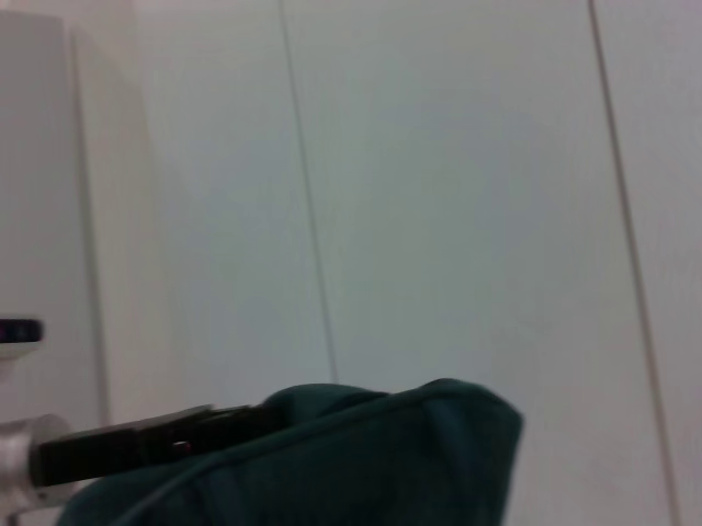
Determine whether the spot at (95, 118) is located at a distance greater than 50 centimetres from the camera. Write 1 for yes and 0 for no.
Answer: 1
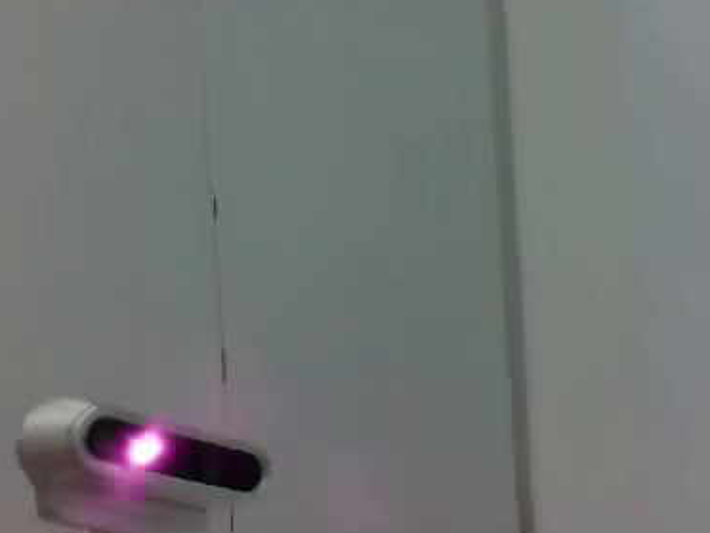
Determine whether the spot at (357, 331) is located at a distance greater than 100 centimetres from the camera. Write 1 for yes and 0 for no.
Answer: 1
